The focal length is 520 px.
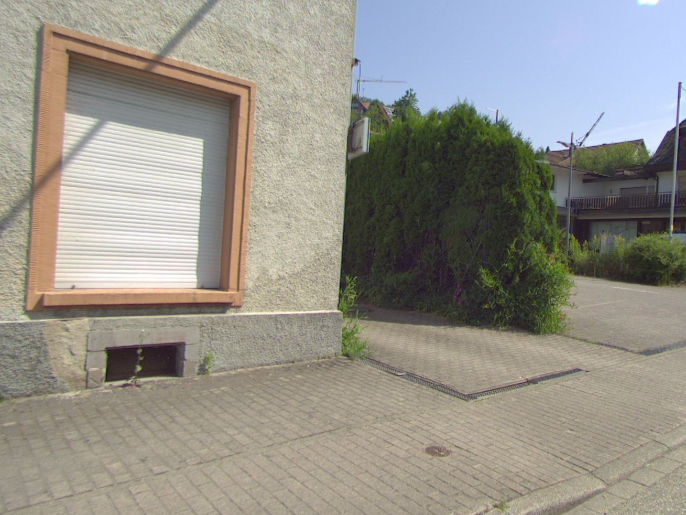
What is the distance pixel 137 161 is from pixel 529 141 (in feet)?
21.8

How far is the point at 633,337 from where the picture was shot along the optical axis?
782 cm

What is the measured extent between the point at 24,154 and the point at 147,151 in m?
1.03

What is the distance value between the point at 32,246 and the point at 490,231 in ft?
21.5

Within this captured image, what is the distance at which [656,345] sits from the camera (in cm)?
735

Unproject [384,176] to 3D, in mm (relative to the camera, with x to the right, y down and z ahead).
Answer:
(906, -1658, 11008)

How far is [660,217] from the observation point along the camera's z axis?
106ft

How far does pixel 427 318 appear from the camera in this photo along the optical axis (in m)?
9.02

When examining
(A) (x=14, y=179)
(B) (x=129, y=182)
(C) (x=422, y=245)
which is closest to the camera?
(A) (x=14, y=179)

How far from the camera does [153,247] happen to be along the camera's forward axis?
5210 millimetres

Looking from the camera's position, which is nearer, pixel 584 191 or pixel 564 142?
pixel 564 142

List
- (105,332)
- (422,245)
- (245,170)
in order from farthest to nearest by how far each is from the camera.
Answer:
1. (422,245)
2. (245,170)
3. (105,332)

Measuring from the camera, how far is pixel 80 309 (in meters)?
4.67

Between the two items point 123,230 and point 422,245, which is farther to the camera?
point 422,245

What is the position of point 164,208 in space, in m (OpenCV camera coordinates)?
(-1.74, -0.46, 5.27)

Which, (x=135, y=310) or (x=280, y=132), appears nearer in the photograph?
(x=135, y=310)

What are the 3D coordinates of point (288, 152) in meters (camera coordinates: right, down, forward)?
(-0.59, -1.12, 5.80)

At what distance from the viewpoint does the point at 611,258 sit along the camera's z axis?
19.0 metres

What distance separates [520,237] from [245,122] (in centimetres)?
521

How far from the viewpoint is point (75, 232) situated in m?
4.83

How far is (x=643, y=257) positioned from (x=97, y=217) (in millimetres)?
18596

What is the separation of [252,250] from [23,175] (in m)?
2.08

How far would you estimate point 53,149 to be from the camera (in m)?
4.49
